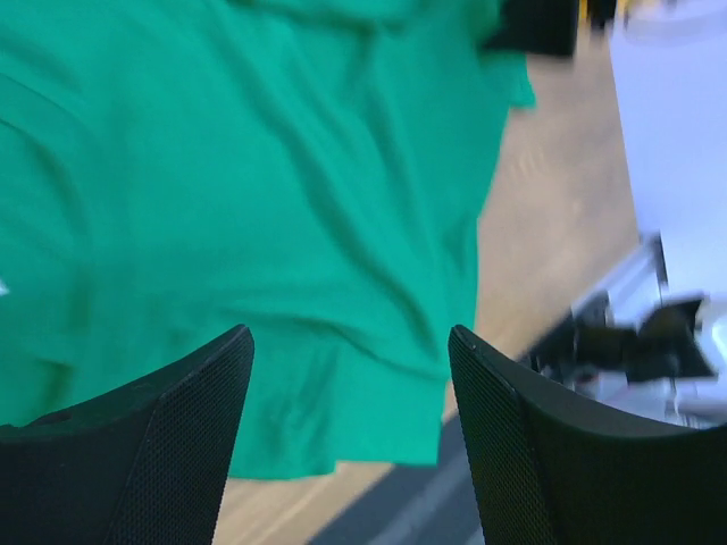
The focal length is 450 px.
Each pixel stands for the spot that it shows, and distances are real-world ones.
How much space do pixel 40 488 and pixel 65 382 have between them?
0.198 m

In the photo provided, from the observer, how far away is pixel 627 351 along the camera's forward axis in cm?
47.8

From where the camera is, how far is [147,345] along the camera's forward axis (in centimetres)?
24.2

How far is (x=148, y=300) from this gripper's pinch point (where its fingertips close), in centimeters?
14.7

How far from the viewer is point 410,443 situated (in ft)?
1.233

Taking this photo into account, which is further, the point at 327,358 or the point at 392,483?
the point at 392,483

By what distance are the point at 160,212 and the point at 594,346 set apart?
47.9cm

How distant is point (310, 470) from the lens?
31.1 cm

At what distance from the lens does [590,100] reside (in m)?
0.601

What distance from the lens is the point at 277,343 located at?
0.296m

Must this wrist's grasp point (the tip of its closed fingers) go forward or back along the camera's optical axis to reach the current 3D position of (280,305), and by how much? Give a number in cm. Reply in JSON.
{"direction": "forward", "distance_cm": 14.5}

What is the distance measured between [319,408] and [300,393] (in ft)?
0.068

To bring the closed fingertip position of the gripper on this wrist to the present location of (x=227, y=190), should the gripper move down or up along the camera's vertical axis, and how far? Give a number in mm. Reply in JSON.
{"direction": "up", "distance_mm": 71}

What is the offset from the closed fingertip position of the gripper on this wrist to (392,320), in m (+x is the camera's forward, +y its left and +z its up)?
(0.212, -0.026, -0.018)

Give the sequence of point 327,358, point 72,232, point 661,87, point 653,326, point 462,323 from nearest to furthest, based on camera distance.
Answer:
1. point 72,232
2. point 327,358
3. point 462,323
4. point 653,326
5. point 661,87

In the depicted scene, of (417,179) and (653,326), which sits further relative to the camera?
(653,326)

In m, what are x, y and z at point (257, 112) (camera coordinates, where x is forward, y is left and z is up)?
(0.285, 0.071, 0.107)

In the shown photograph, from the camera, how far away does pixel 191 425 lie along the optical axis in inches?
3.81

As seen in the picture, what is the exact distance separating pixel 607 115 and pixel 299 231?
554 mm

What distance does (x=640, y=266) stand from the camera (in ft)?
2.354

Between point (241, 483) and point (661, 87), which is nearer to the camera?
point (241, 483)

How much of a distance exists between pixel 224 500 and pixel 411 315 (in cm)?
19.2

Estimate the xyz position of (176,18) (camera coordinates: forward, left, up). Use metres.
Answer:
(0.252, 0.109, 0.149)

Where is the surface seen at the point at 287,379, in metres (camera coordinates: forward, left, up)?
(0.301, 0.054, -0.068)

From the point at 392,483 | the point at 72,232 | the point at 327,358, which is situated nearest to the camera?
the point at 72,232

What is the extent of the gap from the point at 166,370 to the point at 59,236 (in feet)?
0.529

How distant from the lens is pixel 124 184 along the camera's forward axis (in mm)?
236
